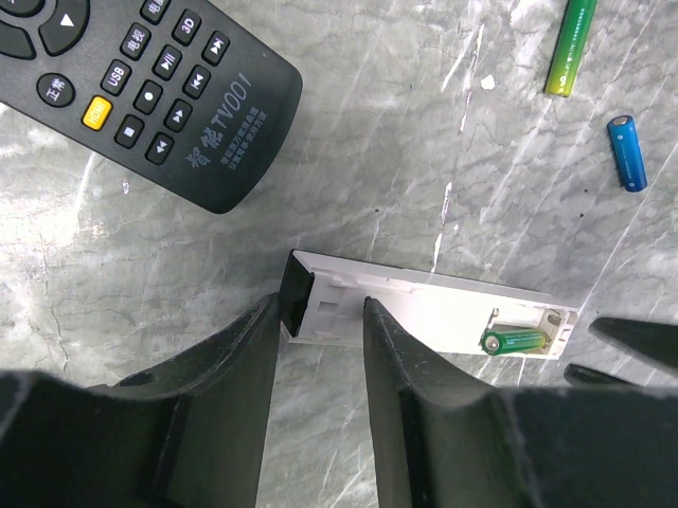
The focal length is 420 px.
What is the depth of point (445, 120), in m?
0.167
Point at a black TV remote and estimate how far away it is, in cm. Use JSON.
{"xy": [161, 85], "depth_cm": 10.3}
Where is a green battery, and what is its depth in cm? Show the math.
Position in the image: (568, 50)
Edges: (557, 42), (582, 49)
Apparent size = sqrt((582 - 557)**2 + (49 - 42)**2) = 26 px
Real size ~ 1.1 cm
Distance from the camera = focal length * real size / apparent size = 420 * 1.1 / 26 = 17.8 cm
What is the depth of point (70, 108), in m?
0.097
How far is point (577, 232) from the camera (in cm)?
22.2
